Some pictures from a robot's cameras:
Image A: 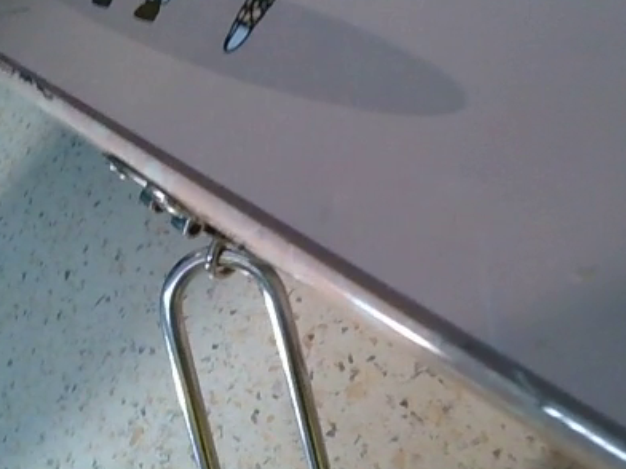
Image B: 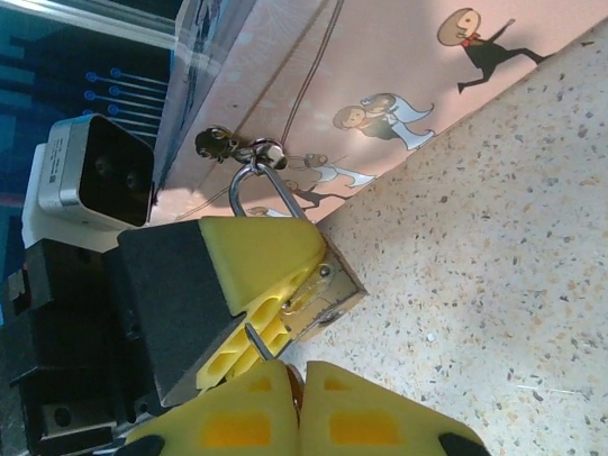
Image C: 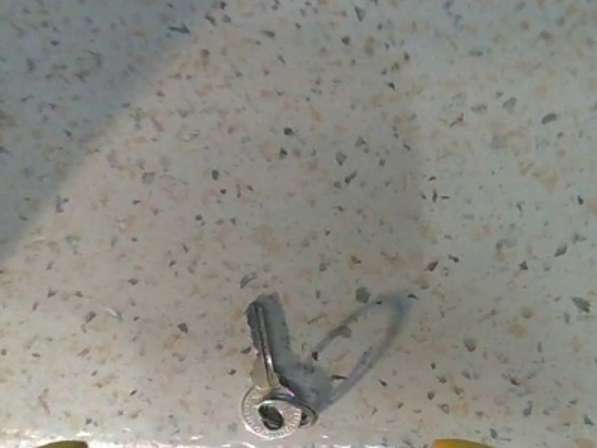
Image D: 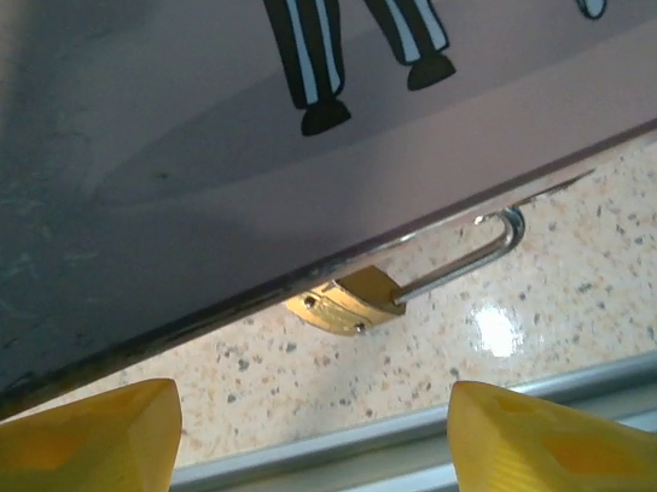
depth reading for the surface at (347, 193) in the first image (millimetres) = 65
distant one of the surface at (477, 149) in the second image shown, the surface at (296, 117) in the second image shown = surface at (477, 149) in the second image shown
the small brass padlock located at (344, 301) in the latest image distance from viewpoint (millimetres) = 144
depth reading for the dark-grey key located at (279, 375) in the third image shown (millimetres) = 147
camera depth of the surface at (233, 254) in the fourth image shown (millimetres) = 63
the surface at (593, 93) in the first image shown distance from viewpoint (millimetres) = 55
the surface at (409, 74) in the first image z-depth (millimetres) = 66
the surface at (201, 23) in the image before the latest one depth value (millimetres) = 148
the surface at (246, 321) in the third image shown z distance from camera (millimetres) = 148
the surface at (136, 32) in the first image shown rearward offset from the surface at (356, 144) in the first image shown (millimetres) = 31
